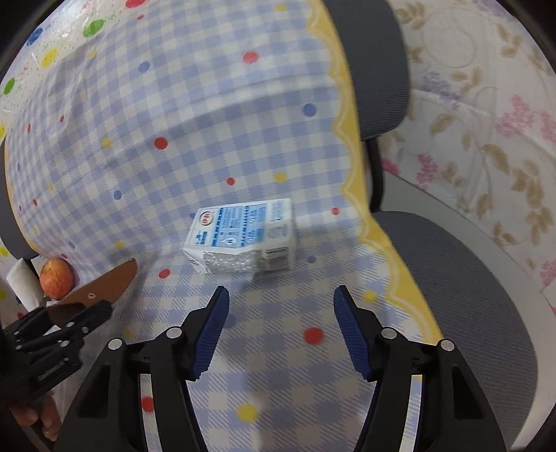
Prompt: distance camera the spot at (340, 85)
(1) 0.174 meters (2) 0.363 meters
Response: 1

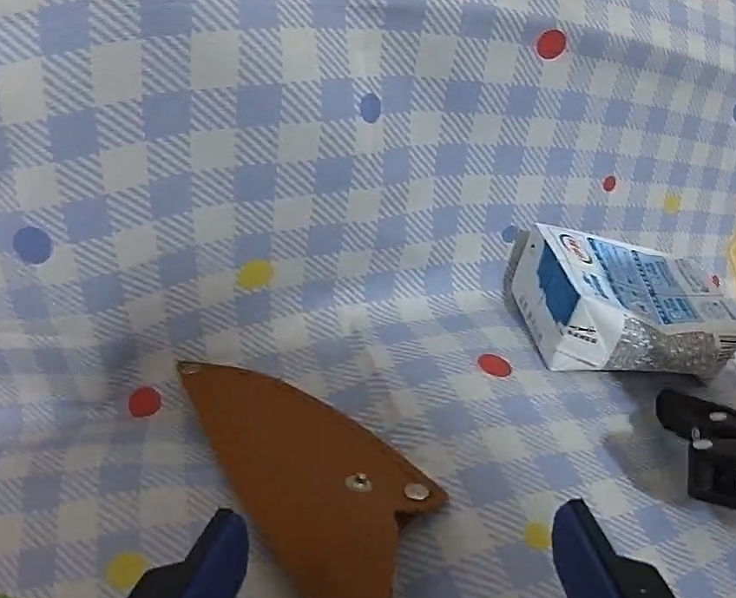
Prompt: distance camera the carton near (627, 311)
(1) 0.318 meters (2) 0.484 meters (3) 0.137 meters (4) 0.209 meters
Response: 4

